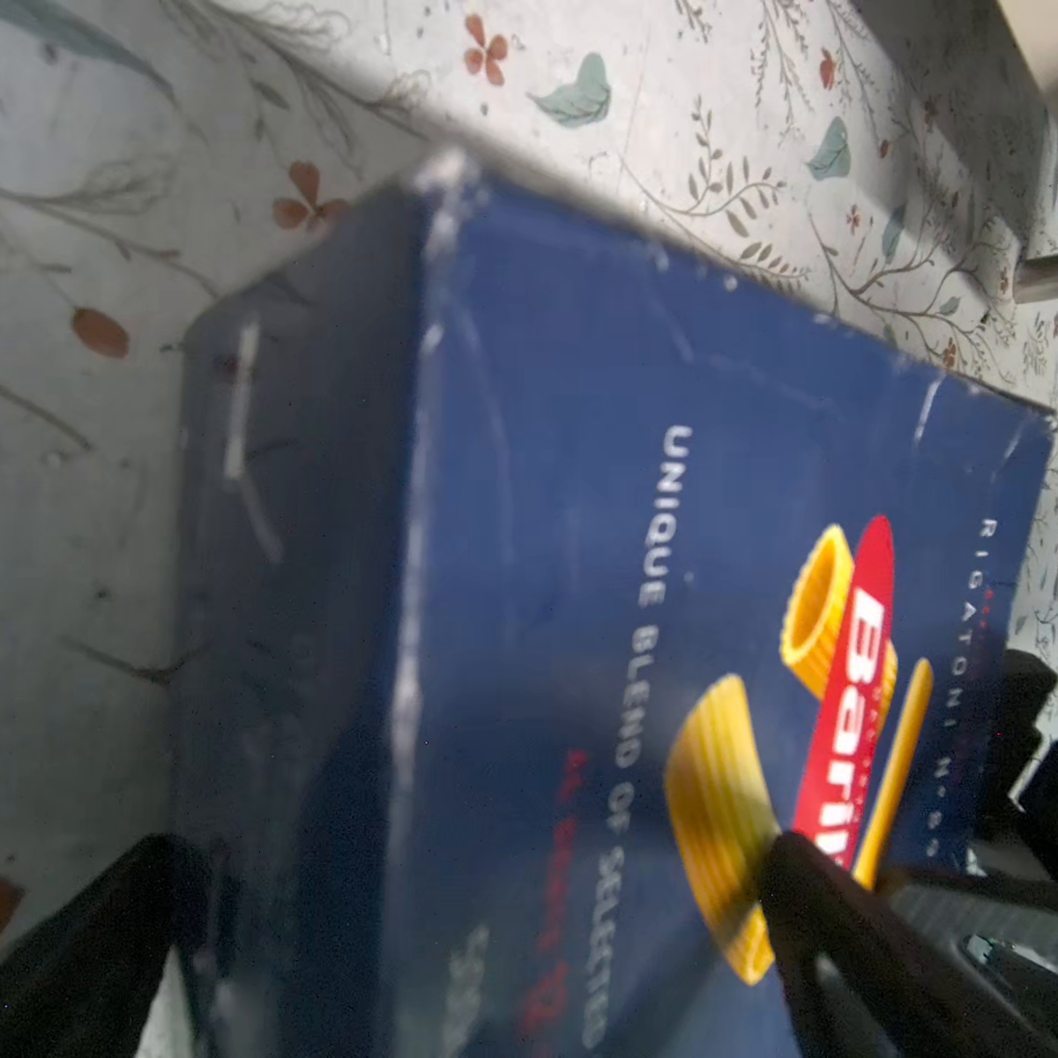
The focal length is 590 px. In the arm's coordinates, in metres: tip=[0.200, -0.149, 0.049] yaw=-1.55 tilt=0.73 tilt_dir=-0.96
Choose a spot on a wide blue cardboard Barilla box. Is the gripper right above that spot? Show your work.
Wide blue cardboard Barilla box: at (606, 541)
Going straight down, the gripper lands at: (364, 771)
Offset right in the image: about -0.003 m
Offset up in the image: about 0.051 m
Image right, in the arm's axes = (cos(yaw), sin(yaw)) = (cos(-1.55), sin(-1.55)) = (0.021, -1.000)
Image up, in the arm's axes = (-sin(yaw), cos(yaw)) = (1.000, 0.021)
Move = offset right * image right + offset up * image up = -0.003 * (0.021, -1.000) + 0.051 * (1.000, 0.021) = (0.051, 0.004) m
Goal = tip + move = (0.200, -0.149) + (0.051, 0.004) = (0.251, -0.145) m
Length of the move = sqrt(0.051^2 + 0.004^2) = 0.051 m
Lined up (within 0.02 m)? 0.051 >= 0.02, so no
